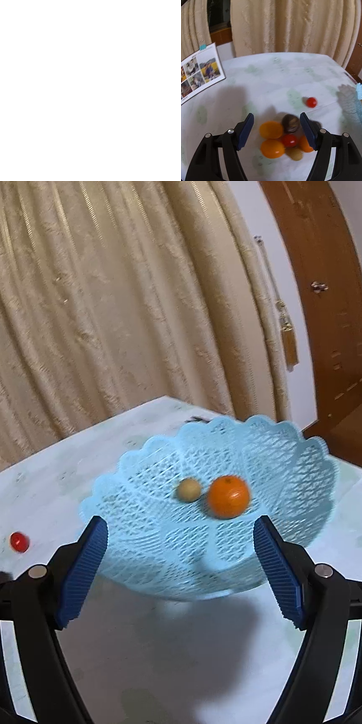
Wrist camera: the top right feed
(1) How far back from the lens is the lone red tomato located at [311, 102] (m)?
Solution: 0.189 meters
(2) For this image, is the dark brown fruit located at [290, 123] less than 0.2 meters away from the camera?
Solution: yep
(3) From the camera's viewpoint, is the surface at [261, 40] closer in than the surface at [302, 58]?
Solution: nope
(4) Where along the depth axis is the surface at [215, 61], counting from the camera (m)?
Solution: 0.239 meters
(5) Between the surface at [326, 127] and the surface at [286, 32], which is nearer the lens?
Solution: the surface at [326, 127]
